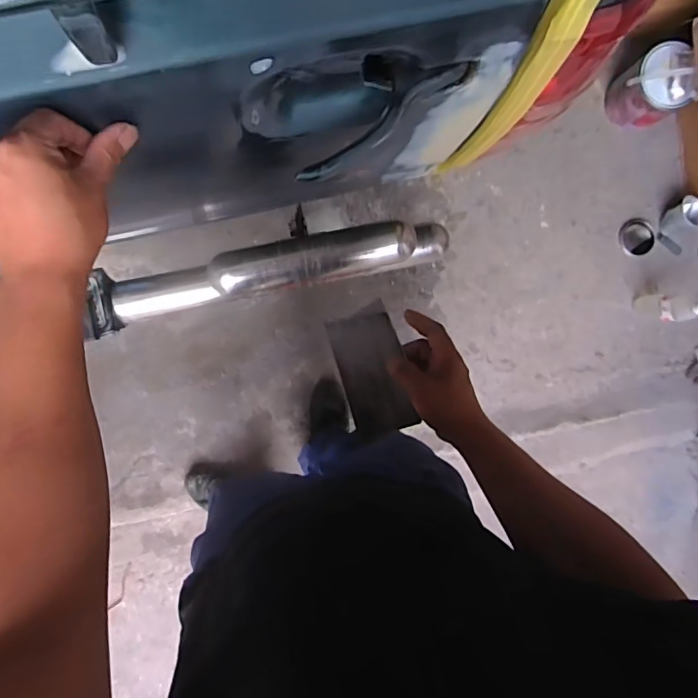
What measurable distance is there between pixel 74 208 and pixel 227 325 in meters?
1.006

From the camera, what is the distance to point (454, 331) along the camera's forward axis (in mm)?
1386

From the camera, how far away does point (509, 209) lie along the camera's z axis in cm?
138.7

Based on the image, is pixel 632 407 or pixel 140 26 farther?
pixel 632 407

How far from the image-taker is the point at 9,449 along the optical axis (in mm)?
272

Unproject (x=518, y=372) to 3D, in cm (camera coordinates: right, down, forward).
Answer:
(46.9, 6.6, 140.3)

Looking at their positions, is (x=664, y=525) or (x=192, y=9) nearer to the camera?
(x=192, y=9)

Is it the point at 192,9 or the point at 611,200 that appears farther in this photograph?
the point at 611,200

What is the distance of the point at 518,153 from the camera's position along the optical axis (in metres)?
1.377

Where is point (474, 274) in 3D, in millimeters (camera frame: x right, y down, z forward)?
(342, -203, 1378)

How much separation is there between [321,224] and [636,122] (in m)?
0.873

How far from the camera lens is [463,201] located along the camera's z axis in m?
1.376

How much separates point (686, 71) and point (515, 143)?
400mm

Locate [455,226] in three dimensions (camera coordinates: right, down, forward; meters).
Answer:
(0.289, -0.333, 1.381)

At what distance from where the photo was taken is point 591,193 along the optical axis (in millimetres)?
1389

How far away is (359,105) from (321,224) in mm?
949

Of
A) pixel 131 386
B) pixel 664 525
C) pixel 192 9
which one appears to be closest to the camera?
pixel 192 9

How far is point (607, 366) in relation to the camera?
1.400 meters

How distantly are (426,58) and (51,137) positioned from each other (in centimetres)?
25.5

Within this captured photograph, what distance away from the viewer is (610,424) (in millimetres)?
1424

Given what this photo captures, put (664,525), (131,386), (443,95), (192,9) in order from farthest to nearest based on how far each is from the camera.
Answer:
(664,525) > (131,386) > (443,95) > (192,9)

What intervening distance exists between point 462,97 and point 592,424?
4.053ft

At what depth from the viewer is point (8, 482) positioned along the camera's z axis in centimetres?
26.6
